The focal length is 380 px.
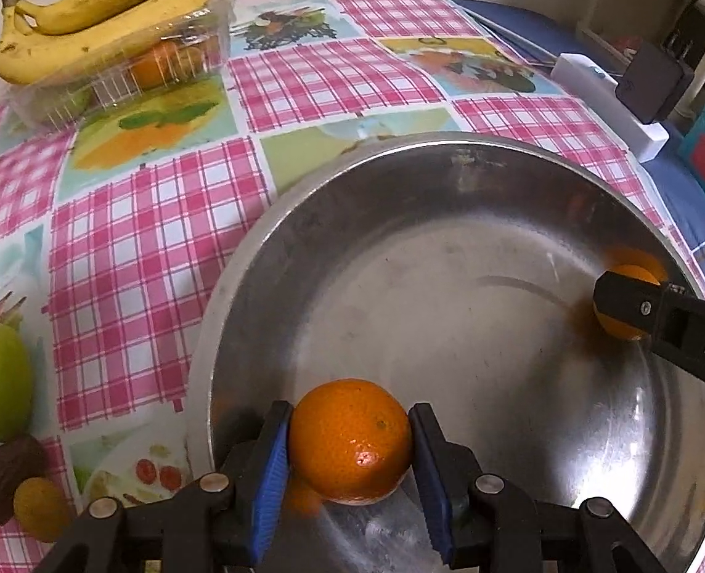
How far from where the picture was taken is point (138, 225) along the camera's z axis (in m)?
0.161

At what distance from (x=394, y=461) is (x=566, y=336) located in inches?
4.25

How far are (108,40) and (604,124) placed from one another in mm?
359

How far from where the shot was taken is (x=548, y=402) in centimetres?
14.0

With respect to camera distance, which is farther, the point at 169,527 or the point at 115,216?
the point at 115,216

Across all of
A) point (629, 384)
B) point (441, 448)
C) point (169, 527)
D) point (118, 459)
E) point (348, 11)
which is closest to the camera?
point (169, 527)

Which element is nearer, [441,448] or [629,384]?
[441,448]

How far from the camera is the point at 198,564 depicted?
0.050m

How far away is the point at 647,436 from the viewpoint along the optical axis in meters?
0.130

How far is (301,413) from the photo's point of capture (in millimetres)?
107

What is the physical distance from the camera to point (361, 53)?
0.256 m

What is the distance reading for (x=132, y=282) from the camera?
0.150 m

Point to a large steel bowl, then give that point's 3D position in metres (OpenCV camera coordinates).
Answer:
(464, 142), at (0.051, -0.067, 0.160)

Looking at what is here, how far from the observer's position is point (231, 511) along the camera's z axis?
0.069 m

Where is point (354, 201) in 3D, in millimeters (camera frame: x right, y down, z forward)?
(1, -35, 152)

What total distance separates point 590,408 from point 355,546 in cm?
11.6

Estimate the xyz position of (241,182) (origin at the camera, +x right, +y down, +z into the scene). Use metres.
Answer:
(-0.054, -0.051, 0.175)

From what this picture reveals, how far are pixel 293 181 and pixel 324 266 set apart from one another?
53 mm
